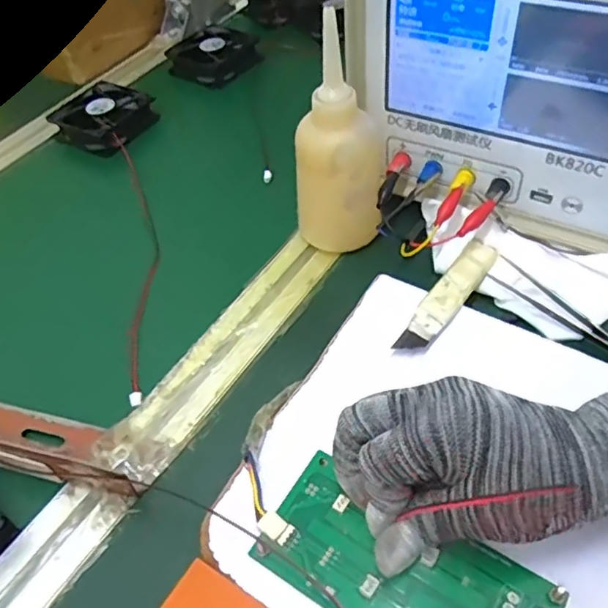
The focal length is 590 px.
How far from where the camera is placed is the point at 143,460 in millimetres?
343

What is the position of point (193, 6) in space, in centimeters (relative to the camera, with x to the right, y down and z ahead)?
(-13.0, -35.0, 69.0)

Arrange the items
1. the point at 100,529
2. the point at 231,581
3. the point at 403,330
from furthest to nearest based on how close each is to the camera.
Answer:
the point at 403,330
the point at 100,529
the point at 231,581

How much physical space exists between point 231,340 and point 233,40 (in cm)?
41.3

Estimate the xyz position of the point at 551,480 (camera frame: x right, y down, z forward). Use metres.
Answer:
(0.101, 0.072, 0.240)

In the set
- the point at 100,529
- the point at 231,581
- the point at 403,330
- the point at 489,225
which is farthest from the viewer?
the point at 489,225

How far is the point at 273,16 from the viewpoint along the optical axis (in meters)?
0.706

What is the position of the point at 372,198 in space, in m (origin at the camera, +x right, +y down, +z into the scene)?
(0.048, -0.074, 0.410)

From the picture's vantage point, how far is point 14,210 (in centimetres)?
56.4

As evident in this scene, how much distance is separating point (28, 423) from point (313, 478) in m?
0.188

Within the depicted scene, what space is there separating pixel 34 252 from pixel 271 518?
0.400 meters

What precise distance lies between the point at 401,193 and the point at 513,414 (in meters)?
0.244

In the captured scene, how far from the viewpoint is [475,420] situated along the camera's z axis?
0.796ft

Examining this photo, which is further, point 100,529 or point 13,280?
point 13,280

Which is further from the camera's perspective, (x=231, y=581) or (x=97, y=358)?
(x=97, y=358)

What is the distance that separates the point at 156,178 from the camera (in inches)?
23.64

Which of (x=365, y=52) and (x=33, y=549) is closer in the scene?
(x=33, y=549)

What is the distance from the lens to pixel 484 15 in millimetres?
341

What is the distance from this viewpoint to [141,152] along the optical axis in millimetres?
604

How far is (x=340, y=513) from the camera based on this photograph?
29.7cm

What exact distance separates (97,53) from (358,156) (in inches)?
16.21

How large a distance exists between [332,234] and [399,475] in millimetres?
220

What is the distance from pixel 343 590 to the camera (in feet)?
0.904
